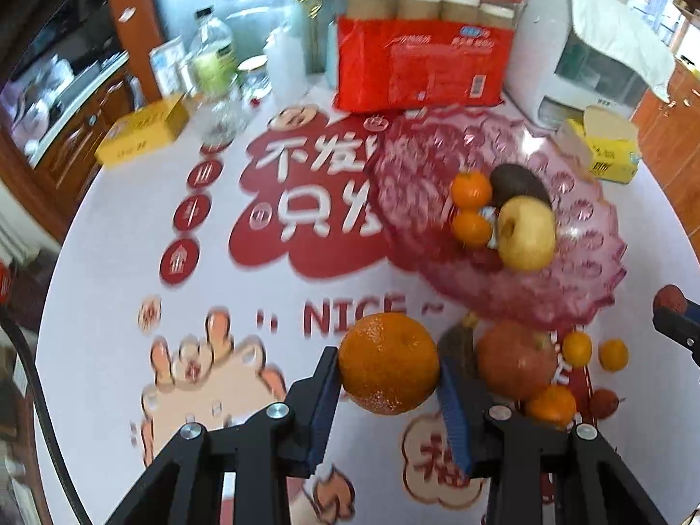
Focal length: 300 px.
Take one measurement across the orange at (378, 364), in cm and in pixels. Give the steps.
Real size ≈ 3.7 cm
Endpoints: (340, 370), (438, 357)
Size in the image = √((438 − 340)² + (370 − 357)²) = 99 px
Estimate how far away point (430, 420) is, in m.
0.223
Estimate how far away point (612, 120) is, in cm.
32.9
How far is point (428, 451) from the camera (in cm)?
21.1
